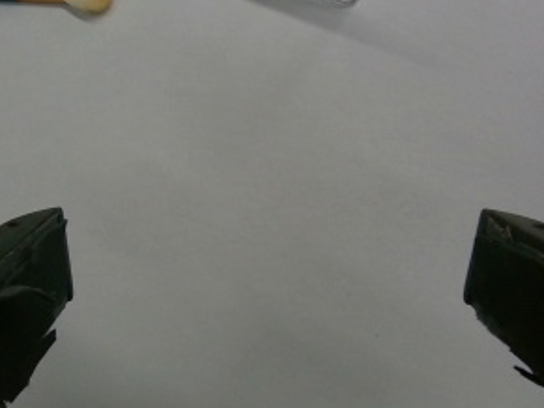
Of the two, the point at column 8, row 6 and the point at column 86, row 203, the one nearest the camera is the point at column 86, row 203.
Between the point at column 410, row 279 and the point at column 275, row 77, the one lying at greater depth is the point at column 275, row 77.
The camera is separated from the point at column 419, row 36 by 0.227 meters.
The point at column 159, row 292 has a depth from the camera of 0.166 meters.
